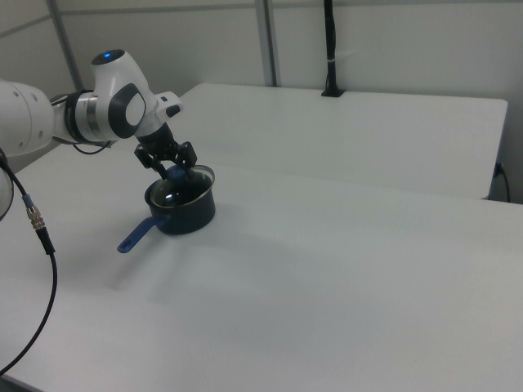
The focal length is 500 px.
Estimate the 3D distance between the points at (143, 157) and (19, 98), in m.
0.485
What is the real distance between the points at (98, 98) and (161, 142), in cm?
19.9
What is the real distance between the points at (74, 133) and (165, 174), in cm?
30.8
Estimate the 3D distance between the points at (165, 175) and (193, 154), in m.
0.119
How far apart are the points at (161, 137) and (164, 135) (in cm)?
0.9
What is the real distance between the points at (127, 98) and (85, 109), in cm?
8.2
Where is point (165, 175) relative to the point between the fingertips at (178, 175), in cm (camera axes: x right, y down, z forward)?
-3.4, 0.0, 0.9
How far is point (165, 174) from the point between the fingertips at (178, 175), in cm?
3.6
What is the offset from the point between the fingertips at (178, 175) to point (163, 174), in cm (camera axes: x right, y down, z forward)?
-3.8, -0.4, -0.1
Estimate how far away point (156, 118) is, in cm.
106.1
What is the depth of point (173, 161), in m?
1.158
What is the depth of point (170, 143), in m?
1.123
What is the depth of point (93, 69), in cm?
96.4
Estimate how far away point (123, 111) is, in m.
0.934
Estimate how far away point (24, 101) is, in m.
0.711
